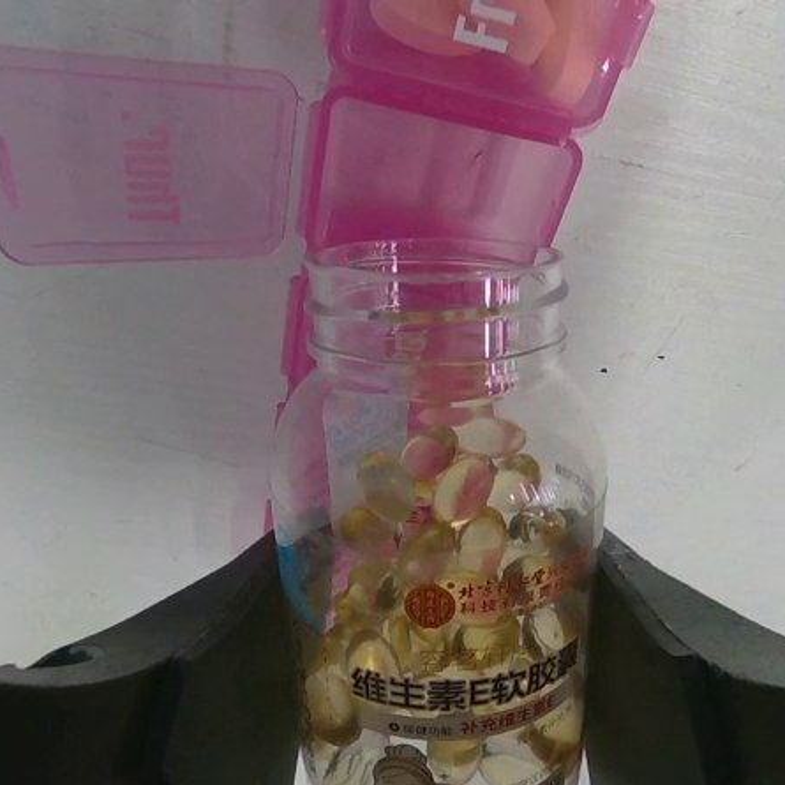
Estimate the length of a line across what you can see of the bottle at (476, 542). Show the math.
Real size ≈ 5.1 cm
Endpoints: (277, 542), (598, 542)
Apparent size = 598 − 277 = 321 px
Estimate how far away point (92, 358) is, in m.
0.143
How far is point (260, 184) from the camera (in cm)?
11.8
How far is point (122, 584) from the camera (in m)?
0.202
